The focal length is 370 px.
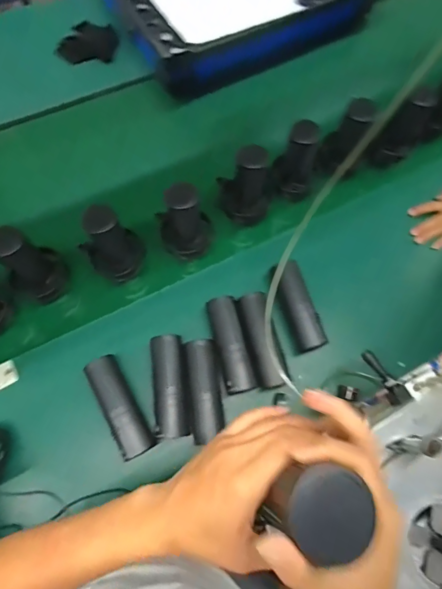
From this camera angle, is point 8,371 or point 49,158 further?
point 49,158

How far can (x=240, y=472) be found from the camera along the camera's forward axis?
26.0cm

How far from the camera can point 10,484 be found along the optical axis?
22.97 inches

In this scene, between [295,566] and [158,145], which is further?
[158,145]

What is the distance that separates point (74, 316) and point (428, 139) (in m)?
0.84

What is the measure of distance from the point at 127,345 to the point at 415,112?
0.71 meters

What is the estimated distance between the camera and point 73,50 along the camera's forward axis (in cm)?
89.9

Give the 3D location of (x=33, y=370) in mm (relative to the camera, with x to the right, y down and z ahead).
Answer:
(-328, 133, 649)

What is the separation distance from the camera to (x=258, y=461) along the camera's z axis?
0.26 m

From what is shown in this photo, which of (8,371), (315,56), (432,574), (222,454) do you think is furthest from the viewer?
(315,56)

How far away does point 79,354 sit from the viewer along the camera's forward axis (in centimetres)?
66.4

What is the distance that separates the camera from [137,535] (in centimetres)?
28.0

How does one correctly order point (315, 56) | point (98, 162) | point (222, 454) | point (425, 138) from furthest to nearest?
point (315, 56), point (98, 162), point (425, 138), point (222, 454)

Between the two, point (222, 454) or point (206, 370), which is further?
point (206, 370)

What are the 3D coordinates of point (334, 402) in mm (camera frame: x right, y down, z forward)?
(82, 78, 267)

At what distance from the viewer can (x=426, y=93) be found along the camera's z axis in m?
0.72

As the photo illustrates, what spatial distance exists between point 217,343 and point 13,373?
357mm

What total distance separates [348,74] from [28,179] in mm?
861

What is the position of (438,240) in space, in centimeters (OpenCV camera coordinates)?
(44.2, -10.9, 75.2)

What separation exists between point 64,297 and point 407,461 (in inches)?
25.29

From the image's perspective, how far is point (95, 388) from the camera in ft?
1.93

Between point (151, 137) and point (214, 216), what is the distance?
291 millimetres

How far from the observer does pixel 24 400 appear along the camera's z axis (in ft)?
2.08
